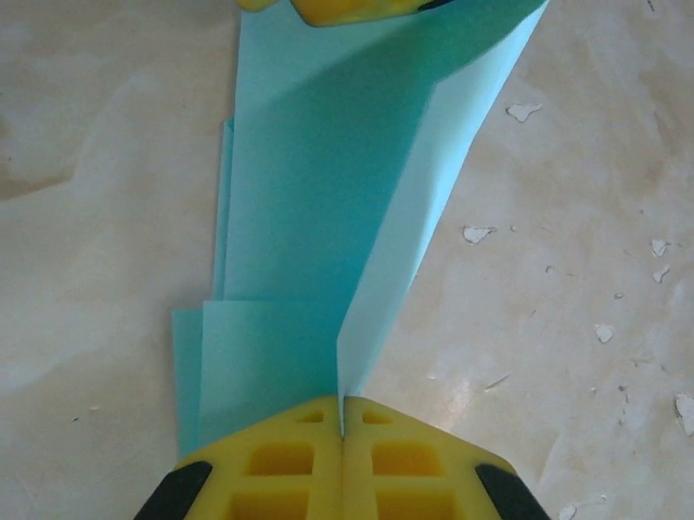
So is the spot at pixel (656, 20) further from the camera than 40 centimeters, would you say? -> Nope.
Give me the depth of the spot at pixel (371, 353). Answer in cm. -> Measured from the camera, the spot at pixel (371, 353) is 10.6 centimeters away.
Is the spot at pixel (489, 244) less than 20 centimeters away from where the picture was taken? -> Yep.
Estimate how far from the lens the spot at pixel (58, 166) is. Answer in cm. -> From the lens, the spot at pixel (58, 166) is about 9.0 centimeters away.
How far is the spot at pixel (78, 288) from where the picture was taken, in cm? -> Looking through the camera, the spot at pixel (78, 288) is about 8.7 centimeters away.
Judging by depth only, is the spot at pixel (177, 228) nearer to the viewer than the spot at pixel (543, 255)? -> Yep.
Measure how far the spot at pixel (58, 166) and the spot at pixel (78, 288) are from each other. Answer in cm. -> Going straight from the spot at pixel (58, 166) to the spot at pixel (78, 288) covers 2.7 centimeters.
